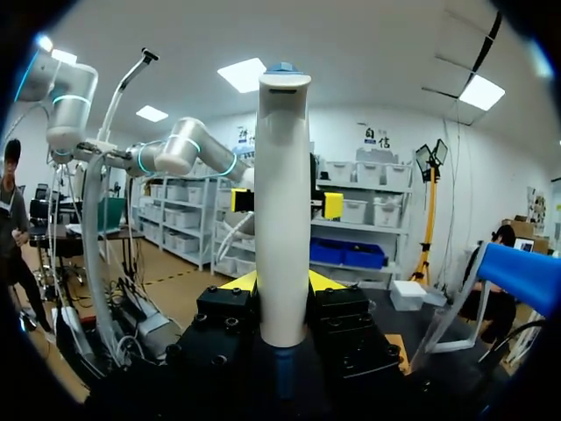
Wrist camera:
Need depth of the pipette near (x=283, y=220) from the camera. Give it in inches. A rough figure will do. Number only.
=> 3
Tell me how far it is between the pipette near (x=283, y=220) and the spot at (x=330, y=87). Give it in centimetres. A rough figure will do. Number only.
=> 256
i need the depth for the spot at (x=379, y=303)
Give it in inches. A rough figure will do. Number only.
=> 20
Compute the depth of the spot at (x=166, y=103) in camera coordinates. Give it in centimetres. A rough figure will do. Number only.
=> 253
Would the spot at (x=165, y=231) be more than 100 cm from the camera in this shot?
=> yes
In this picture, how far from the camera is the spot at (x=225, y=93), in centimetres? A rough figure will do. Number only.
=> 237
